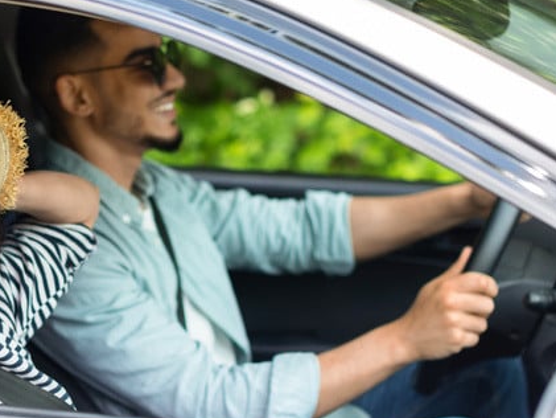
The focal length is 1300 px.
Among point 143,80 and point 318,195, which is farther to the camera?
point 318,195

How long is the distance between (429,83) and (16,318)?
1.05 metres

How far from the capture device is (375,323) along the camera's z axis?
3.16 meters

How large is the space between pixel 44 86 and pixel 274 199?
0.80 meters

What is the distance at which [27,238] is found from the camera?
233 cm

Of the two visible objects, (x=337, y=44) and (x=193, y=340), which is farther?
(x=193, y=340)

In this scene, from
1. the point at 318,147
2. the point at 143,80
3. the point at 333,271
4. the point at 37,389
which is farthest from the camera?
the point at 318,147

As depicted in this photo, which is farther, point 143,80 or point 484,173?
point 143,80

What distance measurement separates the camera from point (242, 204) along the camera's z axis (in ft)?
10.1

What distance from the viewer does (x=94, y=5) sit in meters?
1.53

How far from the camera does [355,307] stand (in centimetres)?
318

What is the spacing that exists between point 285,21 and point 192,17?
110 mm

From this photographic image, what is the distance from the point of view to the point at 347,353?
2.18 m

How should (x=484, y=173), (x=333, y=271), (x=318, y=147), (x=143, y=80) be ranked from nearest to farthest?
(x=484, y=173)
(x=143, y=80)
(x=333, y=271)
(x=318, y=147)

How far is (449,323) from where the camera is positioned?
2109 millimetres

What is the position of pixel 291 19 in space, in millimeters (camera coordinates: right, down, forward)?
(15, -219, 1504)

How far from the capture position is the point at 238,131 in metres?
5.41

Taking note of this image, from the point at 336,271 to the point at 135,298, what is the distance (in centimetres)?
85

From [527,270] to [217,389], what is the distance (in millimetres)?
783

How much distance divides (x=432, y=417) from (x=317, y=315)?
495mm

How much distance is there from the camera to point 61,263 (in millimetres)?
2299

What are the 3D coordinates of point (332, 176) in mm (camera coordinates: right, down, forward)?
(140, -85, 3446)

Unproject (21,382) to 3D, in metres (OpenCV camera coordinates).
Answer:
(-0.40, 0.27, 2.01)
